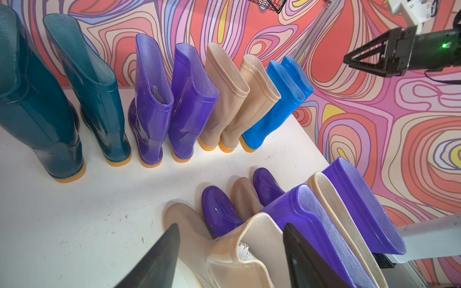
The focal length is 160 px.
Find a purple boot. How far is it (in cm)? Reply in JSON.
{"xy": [151, 106], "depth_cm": 26.0}
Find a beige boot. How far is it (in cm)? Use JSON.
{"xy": [221, 70], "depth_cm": 35.8}
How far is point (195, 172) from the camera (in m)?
0.491
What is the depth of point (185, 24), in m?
0.537
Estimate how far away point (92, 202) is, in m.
0.362
